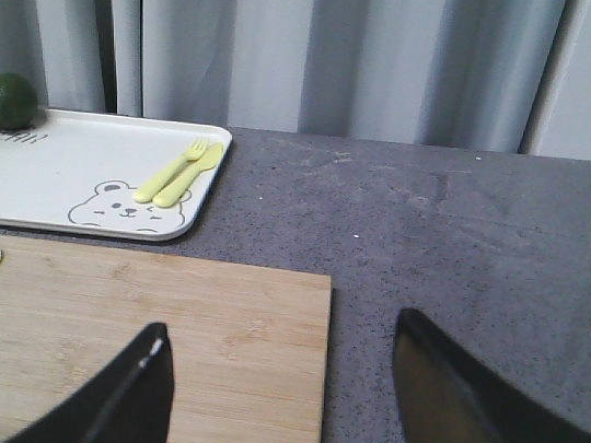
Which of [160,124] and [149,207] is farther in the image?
[160,124]

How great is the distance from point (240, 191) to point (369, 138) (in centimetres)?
25.4

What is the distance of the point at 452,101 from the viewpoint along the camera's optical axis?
741 mm

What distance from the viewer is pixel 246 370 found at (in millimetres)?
365

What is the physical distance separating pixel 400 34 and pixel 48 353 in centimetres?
55.3

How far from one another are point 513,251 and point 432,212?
9.1 cm

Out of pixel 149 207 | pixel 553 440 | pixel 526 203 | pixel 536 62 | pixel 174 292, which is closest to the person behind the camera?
pixel 553 440

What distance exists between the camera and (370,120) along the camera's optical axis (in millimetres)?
759

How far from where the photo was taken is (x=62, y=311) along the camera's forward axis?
39.8 cm

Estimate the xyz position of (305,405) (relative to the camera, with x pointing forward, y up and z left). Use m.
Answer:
(0.346, -0.116, -0.006)

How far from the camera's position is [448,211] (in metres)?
0.598

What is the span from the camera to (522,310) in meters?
0.466

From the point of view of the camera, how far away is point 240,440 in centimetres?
32.0

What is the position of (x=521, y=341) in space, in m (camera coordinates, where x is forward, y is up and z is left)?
(0.433, -0.094, -0.176)

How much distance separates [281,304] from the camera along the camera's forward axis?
0.422 metres

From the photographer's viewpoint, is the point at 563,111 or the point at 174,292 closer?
the point at 174,292

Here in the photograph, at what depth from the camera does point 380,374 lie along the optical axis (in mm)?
391

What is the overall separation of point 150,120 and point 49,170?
0.162m

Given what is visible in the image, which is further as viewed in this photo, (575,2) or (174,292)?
(575,2)

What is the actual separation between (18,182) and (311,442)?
0.429 metres

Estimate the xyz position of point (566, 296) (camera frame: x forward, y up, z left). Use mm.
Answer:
(485, -66, -236)

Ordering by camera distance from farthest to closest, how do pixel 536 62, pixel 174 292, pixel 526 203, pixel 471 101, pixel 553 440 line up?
pixel 471 101 → pixel 536 62 → pixel 526 203 → pixel 174 292 → pixel 553 440

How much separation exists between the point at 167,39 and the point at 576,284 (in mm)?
557
